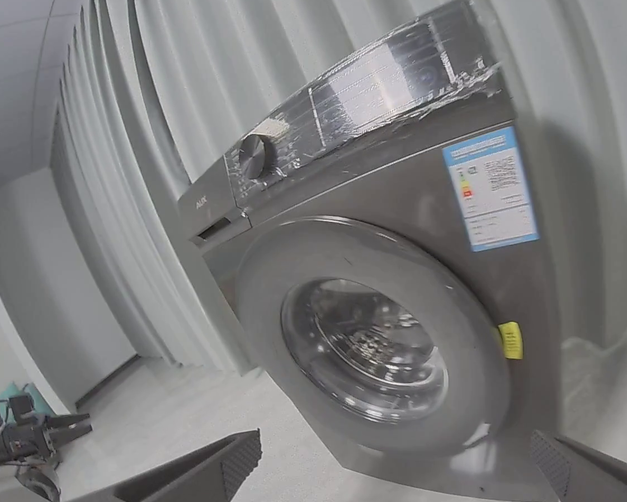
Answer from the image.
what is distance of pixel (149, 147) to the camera 139.2 cm
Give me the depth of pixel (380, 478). 62.1 cm
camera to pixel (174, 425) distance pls 149.1 cm
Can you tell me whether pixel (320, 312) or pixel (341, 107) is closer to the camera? pixel (341, 107)
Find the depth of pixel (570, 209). 57.3 cm
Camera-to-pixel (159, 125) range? 132.2 cm
